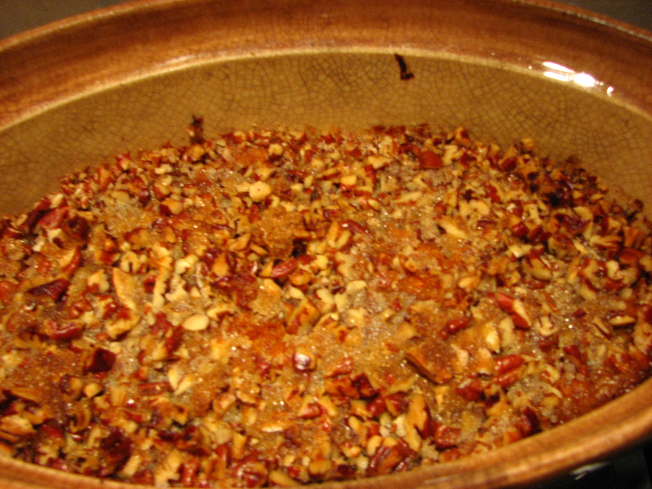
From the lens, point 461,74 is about 11 in away.
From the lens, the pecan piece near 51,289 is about 10 in away.
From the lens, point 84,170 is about 11 in away.
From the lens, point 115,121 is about 11 in away.
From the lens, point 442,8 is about 11 in away.
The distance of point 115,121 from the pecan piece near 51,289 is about 3 in.
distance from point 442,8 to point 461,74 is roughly 1 in
